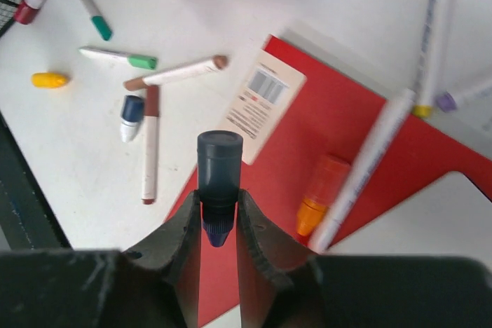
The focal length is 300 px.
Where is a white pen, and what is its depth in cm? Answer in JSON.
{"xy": [153, 91], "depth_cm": 30.6}
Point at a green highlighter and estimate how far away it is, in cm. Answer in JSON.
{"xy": [144, 62], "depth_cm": 30.6}
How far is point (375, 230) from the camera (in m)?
0.200
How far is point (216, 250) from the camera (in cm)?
26.5
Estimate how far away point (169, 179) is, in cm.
31.0
